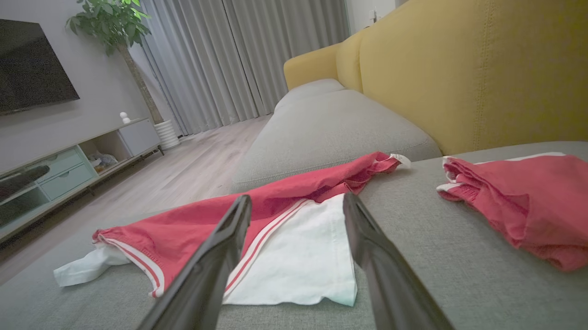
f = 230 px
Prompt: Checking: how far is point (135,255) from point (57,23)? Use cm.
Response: 336.7 centimeters.

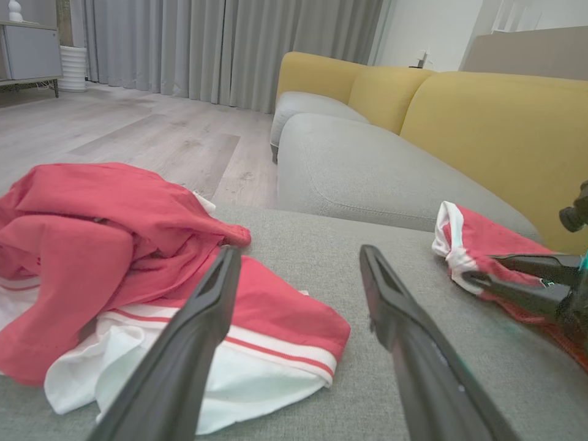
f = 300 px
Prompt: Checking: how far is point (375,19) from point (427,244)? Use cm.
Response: 360.8 centimeters.

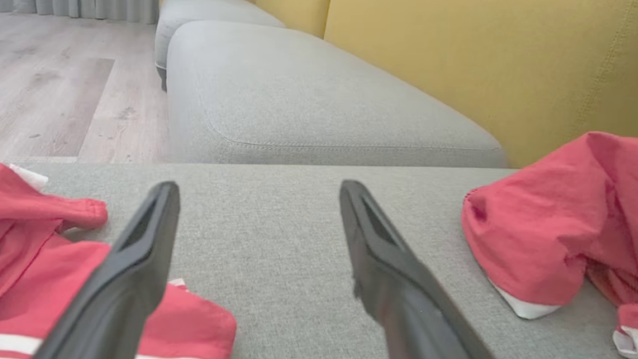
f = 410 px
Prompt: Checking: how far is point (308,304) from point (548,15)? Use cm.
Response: 74.7 centimeters.

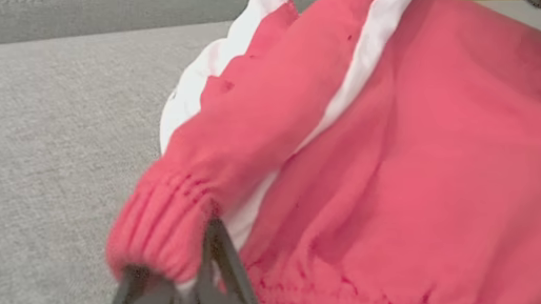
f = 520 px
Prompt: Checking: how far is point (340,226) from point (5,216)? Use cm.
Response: 10.6 centimeters.

